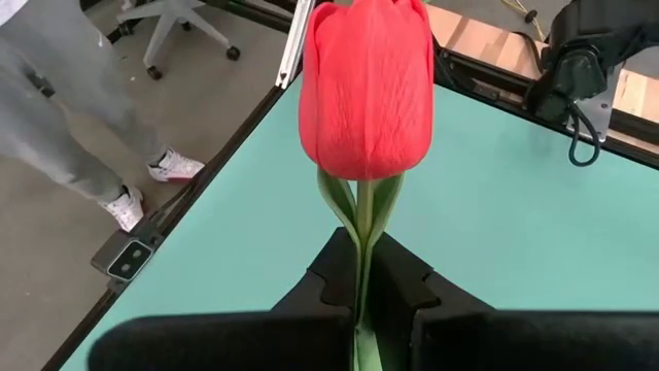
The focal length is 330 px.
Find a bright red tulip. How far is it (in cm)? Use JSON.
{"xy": [367, 71], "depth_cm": 7.8}
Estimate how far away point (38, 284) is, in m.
1.198
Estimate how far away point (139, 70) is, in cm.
171.5
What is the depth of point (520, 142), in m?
0.470
